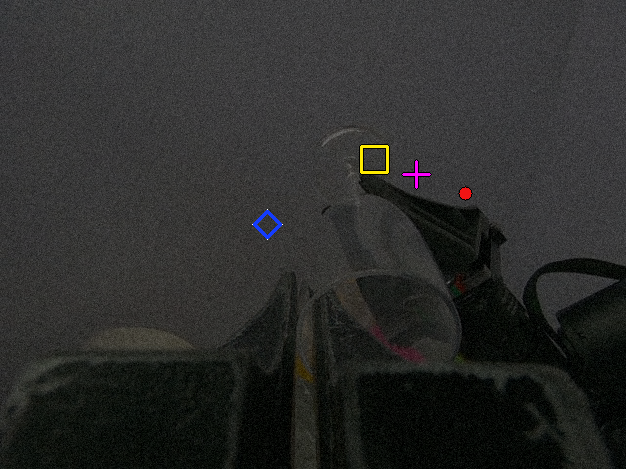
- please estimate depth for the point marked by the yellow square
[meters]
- 0.299 m
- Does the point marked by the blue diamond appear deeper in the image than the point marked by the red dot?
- no
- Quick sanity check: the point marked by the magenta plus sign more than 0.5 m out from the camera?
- yes
